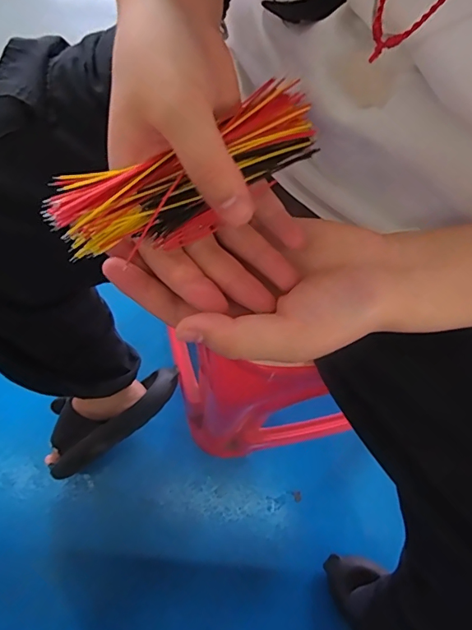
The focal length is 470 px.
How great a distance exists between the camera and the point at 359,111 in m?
0.233

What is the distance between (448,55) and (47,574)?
841mm

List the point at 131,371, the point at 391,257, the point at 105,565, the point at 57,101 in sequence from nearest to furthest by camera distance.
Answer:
the point at 391,257
the point at 57,101
the point at 131,371
the point at 105,565

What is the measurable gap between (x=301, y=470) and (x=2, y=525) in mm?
496

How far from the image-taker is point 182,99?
6.97 inches

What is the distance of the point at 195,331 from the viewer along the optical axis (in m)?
0.191

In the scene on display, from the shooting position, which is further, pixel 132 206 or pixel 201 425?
pixel 201 425

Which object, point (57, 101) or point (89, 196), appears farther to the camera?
point (57, 101)

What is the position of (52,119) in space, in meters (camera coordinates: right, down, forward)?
(-0.133, -0.142, 0.338)

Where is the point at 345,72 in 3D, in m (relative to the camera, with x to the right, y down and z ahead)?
(0.053, -0.118, 0.227)

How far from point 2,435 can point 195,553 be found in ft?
1.268

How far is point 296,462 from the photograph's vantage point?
79.0 cm

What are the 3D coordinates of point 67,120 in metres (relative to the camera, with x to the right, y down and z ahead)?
(-0.122, -0.141, 0.337)

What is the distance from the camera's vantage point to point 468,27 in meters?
0.186

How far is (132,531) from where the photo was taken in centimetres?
77.0

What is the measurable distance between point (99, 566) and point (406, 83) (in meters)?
0.794

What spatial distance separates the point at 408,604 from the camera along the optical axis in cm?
42.8

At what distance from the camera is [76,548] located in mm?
755

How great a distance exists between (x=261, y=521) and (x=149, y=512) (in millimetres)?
189

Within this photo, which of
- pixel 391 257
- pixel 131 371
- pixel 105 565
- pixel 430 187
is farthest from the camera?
pixel 105 565

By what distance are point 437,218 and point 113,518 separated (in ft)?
2.374

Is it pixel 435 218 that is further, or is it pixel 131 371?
pixel 131 371

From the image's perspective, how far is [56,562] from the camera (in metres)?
0.742
